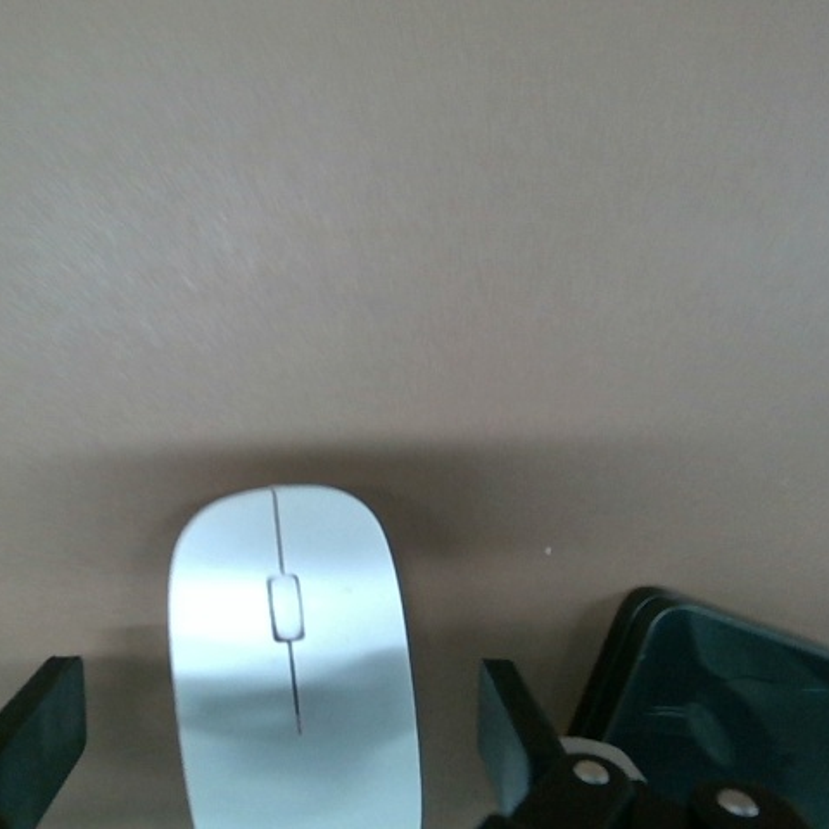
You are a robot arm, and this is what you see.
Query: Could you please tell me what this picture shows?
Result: It shows a white computer mouse on a plain brownish surface, with parts of a dark gripper at the lower edge.
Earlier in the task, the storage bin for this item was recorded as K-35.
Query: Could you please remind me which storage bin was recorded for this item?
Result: The recorded storage bin was K-35.
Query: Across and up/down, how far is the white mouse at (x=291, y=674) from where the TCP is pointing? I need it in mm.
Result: right 2, up 1
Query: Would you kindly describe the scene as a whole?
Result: Most of the view is a bare, brownish surface with a soft sheen towards the upper left. Everything else sits in the lower part of the picture, where soft shadows fall across the surface.
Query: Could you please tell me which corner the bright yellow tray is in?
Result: The tray is dark rather than bright yellow, and it's in the lower right corner.
